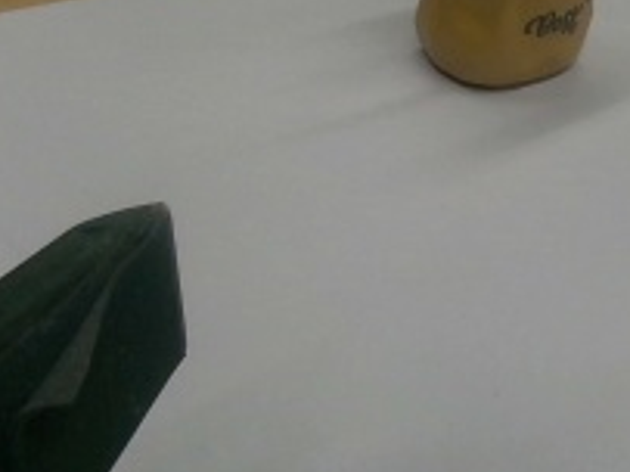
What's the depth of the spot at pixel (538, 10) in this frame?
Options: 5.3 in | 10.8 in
10.8 in
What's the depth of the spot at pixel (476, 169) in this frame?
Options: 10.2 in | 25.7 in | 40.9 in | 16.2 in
10.2 in
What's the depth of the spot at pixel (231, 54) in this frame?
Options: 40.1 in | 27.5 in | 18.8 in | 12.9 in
12.9 in
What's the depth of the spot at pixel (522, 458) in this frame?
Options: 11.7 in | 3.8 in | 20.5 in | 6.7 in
6.7 in
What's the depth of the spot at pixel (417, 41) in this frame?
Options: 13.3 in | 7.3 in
13.3 in
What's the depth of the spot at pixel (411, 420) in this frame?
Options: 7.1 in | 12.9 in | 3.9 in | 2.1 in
7.1 in
